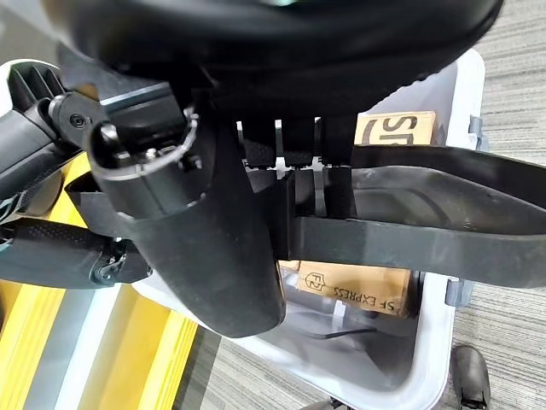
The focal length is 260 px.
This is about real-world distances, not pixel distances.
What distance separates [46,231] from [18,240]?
0.042ft

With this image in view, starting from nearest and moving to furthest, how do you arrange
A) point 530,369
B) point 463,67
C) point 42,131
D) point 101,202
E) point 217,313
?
1. point 217,313
2. point 42,131
3. point 101,202
4. point 463,67
5. point 530,369

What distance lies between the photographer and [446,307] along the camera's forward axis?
228mm

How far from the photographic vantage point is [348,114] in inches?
3.24

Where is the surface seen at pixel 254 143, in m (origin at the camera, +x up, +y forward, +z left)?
(0.028, 0.102, 0.007)

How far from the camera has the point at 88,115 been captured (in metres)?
0.115

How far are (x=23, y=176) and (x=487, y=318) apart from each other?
2.478ft

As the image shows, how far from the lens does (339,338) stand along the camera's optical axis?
0.433m

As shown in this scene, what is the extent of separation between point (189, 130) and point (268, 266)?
4.1 cm

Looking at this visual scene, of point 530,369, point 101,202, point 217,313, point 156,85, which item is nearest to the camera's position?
point 156,85

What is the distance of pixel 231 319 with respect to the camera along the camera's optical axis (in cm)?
7.4

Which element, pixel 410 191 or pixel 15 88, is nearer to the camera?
pixel 15 88

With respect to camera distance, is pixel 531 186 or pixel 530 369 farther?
pixel 530 369

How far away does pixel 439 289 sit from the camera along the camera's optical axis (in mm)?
234

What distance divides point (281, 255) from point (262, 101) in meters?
0.047

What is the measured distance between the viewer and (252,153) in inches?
4.12

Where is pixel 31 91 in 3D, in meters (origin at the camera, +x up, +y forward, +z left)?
(0.057, 0.120, 0.114)

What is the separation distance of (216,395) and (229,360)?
0.115 m

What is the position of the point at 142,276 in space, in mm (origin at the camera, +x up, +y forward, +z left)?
(-42, 174, 88)

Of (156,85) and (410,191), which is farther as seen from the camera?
(410,191)

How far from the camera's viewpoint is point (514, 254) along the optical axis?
0.094 meters

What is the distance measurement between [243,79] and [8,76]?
0.428 feet

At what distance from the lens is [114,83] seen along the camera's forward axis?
0.158ft
